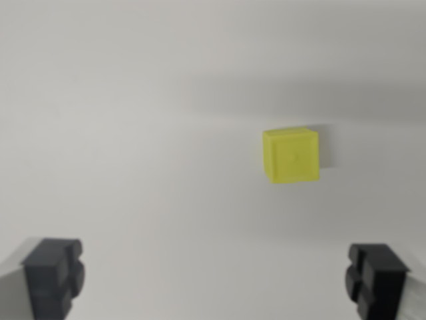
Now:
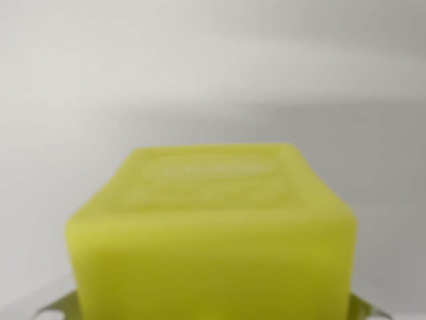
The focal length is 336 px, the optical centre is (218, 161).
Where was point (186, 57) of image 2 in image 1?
[271, 101]
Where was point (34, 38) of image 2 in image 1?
[208, 98]
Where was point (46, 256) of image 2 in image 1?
[205, 197]
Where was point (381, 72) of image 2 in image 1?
[354, 102]
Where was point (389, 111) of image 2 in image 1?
[360, 118]
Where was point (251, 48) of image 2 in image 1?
[298, 96]
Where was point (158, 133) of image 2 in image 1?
[258, 135]
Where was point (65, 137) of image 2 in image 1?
[218, 139]
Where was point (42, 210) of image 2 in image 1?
[204, 174]
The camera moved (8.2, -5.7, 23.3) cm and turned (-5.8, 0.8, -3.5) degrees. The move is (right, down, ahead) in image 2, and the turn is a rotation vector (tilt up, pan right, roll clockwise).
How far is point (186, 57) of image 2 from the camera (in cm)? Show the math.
In image 1: (271, 101)
Lens distortion: small
Corrected for the turn = (271, 101) rotated by (5.8, -0.8, 3.5) degrees = (272, 69)
Parallax in x = 272 - 186 = 86 px
Pixels from centre = 272 - 218 = 54 px
Depth = (focal length · move right - pixels from centre · move ahead) / parallax = (336 · 8.2 - 54 · 23.3) / 86 = (2755.2 - 1258.2) / 86 = 1497 / 86 = 17.4 cm
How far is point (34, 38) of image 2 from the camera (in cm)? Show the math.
In image 1: (208, 98)
Lens distortion: small
Corrected for the turn = (208, 98) rotated by (5.8, -0.8, 3.5) degrees = (208, 61)
Parallax in x = 208 - 34 = 174 px
Pixels from centre = 208 - 218 = -10 px
Depth = (focal length · move right - pixels from centre · move ahead) / parallax = (336 · 8.2 - (-10) · 23.3) / 174 = (2755.2 - (-233)) / 174 = 2988.2 / 174 = 17.2 cm
